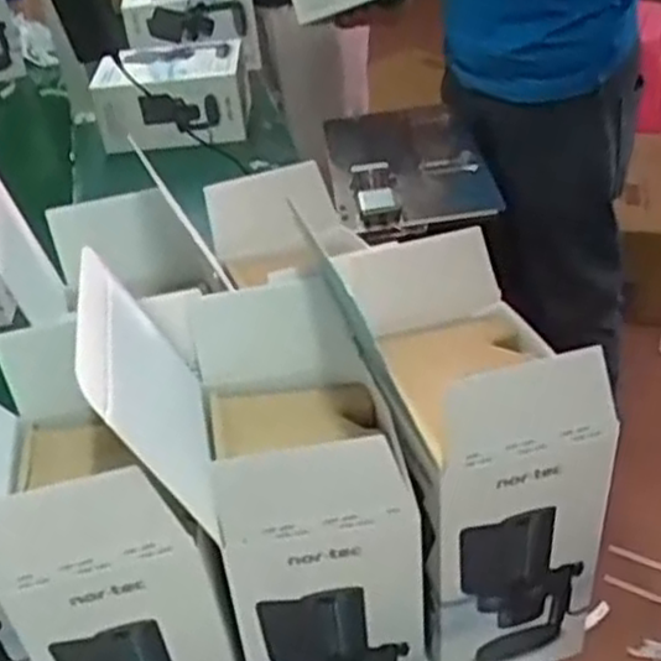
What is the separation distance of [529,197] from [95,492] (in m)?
1.060

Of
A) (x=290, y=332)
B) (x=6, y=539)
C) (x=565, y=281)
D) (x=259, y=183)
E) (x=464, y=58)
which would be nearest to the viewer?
(x=6, y=539)

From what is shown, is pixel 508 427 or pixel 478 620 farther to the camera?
pixel 478 620

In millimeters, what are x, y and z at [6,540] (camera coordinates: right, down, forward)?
(-169, 109, 462)

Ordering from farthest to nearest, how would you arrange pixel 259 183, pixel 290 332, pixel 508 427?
pixel 259 183 > pixel 290 332 > pixel 508 427

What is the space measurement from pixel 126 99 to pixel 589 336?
0.901 meters

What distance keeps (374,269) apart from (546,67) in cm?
74.7

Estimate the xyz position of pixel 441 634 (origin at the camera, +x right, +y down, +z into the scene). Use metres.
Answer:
(0.077, 0.211, 0.628)

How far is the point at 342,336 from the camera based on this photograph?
0.610 m

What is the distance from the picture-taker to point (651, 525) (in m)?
1.829

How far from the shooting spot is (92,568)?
492 mm

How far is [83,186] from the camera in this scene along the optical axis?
4.806ft

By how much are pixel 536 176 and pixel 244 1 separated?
591 millimetres

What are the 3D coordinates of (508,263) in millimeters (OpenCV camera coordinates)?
(287, -110, 1460)

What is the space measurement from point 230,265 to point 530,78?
72.6 centimetres

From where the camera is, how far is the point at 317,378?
0.626m

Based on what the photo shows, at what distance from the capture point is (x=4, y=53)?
164.8 cm

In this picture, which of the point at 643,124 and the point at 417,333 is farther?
the point at 643,124

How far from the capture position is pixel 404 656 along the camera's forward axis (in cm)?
59.9

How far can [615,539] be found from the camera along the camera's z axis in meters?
1.756

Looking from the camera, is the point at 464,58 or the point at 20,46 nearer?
the point at 464,58

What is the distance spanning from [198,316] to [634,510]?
4.868 ft

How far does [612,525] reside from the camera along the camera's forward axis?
178.5 centimetres
